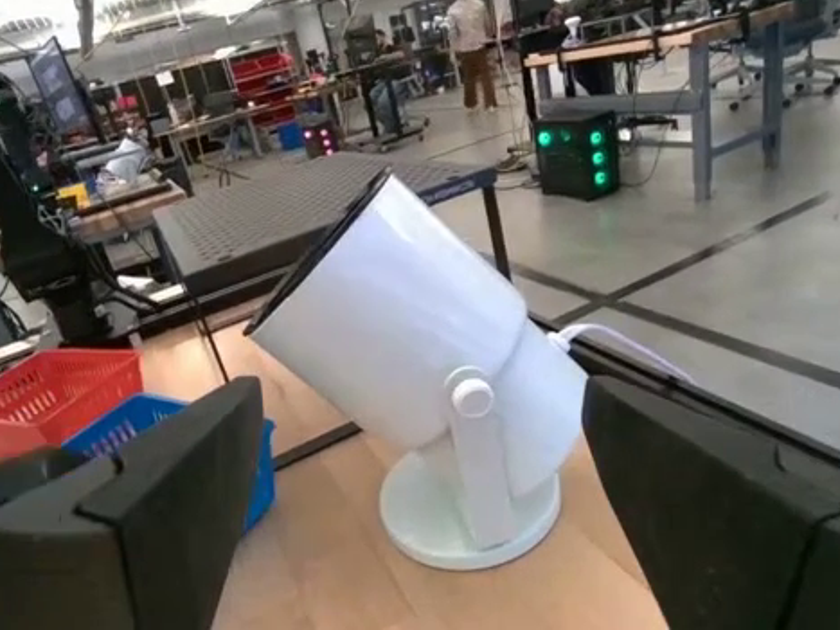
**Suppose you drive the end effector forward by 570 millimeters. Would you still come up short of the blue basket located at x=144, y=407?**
no

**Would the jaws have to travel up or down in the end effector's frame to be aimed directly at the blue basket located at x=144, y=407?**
down

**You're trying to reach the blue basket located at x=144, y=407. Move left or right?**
left

